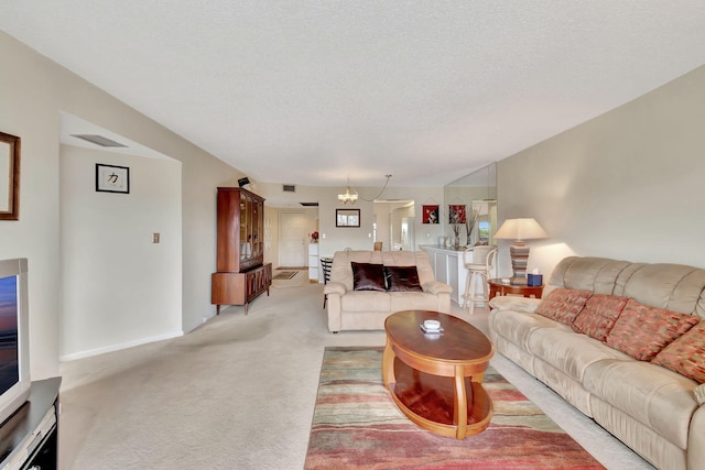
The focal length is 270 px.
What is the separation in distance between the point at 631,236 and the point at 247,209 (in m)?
4.71

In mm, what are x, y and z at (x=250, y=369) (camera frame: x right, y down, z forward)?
(-929, 1226, 2490)

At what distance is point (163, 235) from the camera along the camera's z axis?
3.23 m

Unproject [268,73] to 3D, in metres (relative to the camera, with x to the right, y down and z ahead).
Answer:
(-0.61, -1.18, 1.98)

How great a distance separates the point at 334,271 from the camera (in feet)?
12.7

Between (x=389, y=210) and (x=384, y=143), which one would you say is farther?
(x=389, y=210)

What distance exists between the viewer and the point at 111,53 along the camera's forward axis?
5.82 feet

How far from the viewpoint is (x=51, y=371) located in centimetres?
186

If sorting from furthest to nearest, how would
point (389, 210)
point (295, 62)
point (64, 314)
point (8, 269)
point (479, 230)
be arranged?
point (389, 210), point (479, 230), point (64, 314), point (295, 62), point (8, 269)

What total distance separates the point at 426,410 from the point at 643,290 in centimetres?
180

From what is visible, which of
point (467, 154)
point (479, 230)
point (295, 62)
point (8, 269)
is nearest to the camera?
point (8, 269)

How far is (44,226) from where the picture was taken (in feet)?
5.96

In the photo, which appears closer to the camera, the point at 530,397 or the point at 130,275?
the point at 530,397

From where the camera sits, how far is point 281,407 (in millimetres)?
1941

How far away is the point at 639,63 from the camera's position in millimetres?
1890

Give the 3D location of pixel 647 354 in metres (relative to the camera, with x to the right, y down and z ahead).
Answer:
(1.79, 0.73, 1.66)

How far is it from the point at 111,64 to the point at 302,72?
4.29ft

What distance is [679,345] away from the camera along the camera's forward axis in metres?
1.54

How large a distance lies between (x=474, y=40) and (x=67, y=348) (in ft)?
14.2

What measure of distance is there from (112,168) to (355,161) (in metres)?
3.00

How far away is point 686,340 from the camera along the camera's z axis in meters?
1.54

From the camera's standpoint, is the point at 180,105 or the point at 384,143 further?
the point at 384,143

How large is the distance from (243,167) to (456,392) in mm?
4632
